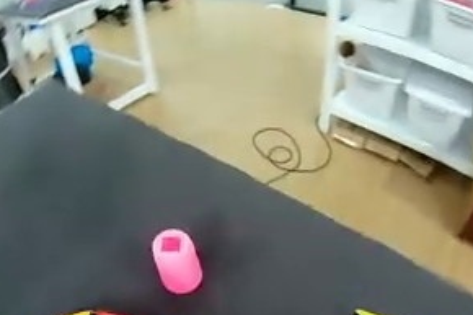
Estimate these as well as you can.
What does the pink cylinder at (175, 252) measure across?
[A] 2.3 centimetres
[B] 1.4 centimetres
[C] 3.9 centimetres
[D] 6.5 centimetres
[C]
